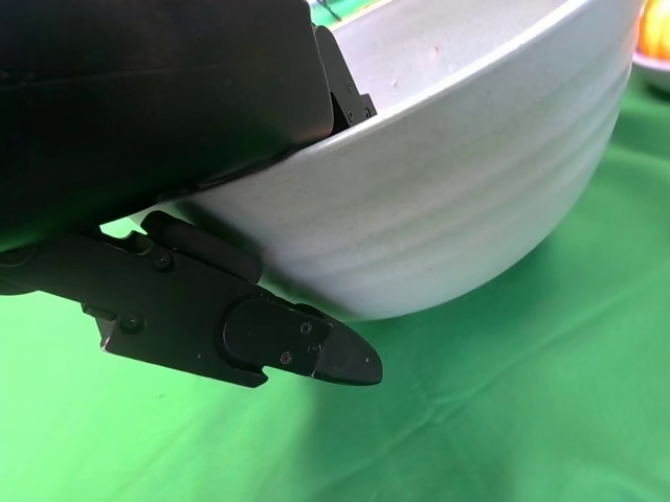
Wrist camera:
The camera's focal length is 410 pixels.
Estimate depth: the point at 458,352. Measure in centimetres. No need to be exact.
14 cm
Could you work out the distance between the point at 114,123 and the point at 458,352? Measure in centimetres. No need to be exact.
12 cm
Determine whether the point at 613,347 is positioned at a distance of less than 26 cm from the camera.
yep
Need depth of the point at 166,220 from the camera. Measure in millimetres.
98 mm
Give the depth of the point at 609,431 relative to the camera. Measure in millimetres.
105 mm
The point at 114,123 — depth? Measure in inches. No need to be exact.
3 in
